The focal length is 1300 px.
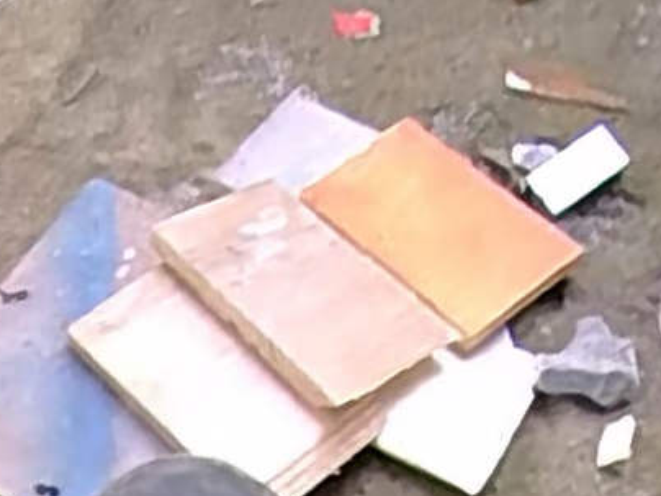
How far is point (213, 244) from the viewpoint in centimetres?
86.9

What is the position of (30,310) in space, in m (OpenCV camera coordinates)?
(-0.205, 0.042, 0.871)

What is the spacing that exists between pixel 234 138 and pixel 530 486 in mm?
382

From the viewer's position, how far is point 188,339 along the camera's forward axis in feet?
2.742

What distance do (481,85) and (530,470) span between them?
1.186 ft

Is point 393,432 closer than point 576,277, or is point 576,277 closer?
point 393,432

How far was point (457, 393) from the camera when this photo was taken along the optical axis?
2.797 feet

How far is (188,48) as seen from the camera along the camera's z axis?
1.103 m

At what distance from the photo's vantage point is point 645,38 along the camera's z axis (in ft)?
3.690

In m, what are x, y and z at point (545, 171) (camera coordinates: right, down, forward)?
(0.156, -0.056, 0.987)

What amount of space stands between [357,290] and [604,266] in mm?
188

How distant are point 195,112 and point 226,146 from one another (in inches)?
1.45

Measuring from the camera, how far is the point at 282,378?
802 mm

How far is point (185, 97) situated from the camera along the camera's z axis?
3.417ft

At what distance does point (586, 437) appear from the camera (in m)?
0.840

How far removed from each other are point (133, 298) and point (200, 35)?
1.093 feet

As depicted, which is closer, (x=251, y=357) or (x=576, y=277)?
(x=251, y=357)

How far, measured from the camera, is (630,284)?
934mm

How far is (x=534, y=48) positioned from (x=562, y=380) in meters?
0.349

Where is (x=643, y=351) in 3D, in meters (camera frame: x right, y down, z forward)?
(0.205, 0.069, 0.888)
